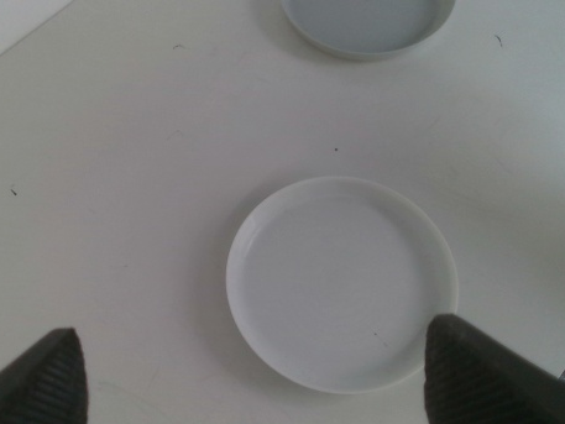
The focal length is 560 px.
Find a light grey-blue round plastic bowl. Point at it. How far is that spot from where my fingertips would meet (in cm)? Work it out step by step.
Where the fingertips would meet: at (264, 359), depth ≈ 11.9 cm
Light grey-blue round plastic bowl: at (369, 26), depth ≈ 60.4 cm
Forward = object depth - fingertip depth = 60.4 - 11.9 = 48.5 cm
Right of the fingertips ≈ 12.7 cm
Down from the fingertips ≈ -24.3 cm
Total distance = √(forward² + right² + down²) = √(48.5² + 12.7² + (-24.3)²) = 55.7 cm
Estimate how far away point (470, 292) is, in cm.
46.7
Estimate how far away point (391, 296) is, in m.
0.455
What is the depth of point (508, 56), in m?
0.573
